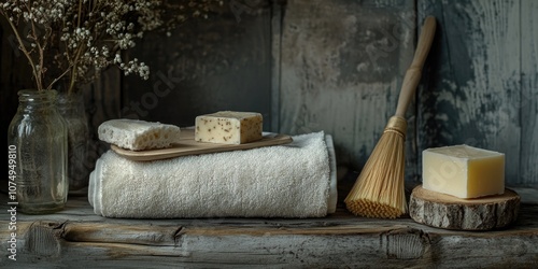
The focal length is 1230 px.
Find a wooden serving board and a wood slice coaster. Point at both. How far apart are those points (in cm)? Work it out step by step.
Wooden serving board: at (197, 146), depth ≈ 159.2 cm
Wood slice coaster: at (463, 210), depth ≈ 151.0 cm
Difference in the image plane ≈ 33.9 cm
Depth difference = 159.2 − 151.0 = 8.2 cm
Straight-line distance = √(difference in the image plane² + depth difference²) = √(33.9² + 8.2²) = 34.9 cm
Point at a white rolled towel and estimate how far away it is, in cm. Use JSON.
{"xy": [222, 184], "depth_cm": 155.5}
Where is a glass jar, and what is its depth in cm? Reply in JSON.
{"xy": [39, 153], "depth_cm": 159.1}
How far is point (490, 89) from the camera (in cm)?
175.8
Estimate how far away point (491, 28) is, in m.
1.74
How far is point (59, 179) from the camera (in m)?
1.61
